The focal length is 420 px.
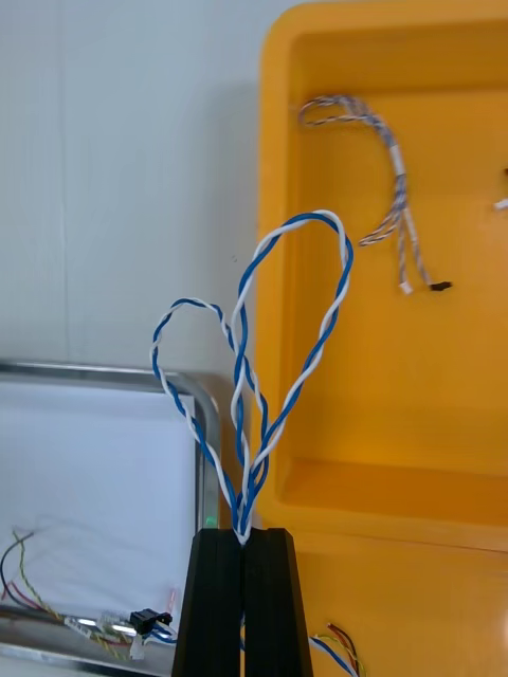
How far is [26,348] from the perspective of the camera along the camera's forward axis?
0.352m

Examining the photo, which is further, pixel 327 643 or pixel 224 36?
pixel 327 643

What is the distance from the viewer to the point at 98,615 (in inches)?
14.42

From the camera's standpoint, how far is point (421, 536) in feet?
0.815

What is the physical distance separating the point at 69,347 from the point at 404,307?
26.5 cm

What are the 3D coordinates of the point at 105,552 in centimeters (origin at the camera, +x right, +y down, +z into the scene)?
(-12.1, 18.6, 35.9)

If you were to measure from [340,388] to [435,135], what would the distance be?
187mm

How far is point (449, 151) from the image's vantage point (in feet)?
0.921

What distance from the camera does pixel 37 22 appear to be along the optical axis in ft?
1.059

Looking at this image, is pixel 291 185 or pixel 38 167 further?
pixel 38 167

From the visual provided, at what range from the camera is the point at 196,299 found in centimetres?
32.2

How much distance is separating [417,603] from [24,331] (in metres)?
0.383

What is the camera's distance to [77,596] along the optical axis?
1.208ft

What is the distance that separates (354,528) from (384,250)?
7.32 inches

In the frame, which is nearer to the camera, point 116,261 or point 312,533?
point 312,533

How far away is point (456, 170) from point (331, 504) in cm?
23.7

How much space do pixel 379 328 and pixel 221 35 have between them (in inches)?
9.53

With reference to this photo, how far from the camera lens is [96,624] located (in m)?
0.365

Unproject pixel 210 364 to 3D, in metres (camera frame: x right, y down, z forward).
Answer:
(-0.027, 0.020, 0.328)

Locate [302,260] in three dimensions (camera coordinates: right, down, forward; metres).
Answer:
(0.042, -0.057, 0.306)

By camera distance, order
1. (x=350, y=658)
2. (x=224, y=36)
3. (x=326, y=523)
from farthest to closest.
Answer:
(x=350, y=658)
(x=224, y=36)
(x=326, y=523)

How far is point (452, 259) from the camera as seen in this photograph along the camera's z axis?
287 mm

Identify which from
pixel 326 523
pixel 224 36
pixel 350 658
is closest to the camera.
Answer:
pixel 326 523
